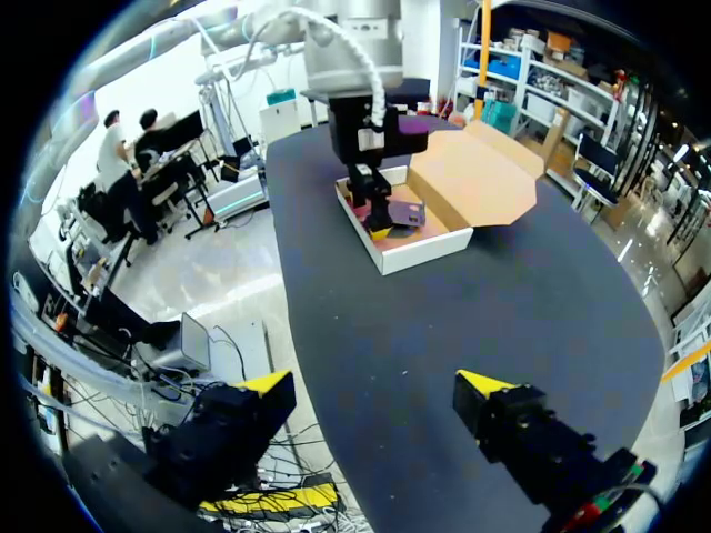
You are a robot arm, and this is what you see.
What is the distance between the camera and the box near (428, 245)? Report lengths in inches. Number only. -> 11.5
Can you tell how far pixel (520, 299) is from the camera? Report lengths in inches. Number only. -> 11.0
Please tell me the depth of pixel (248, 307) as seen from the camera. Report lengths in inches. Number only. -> 45.3
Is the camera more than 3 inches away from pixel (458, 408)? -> yes
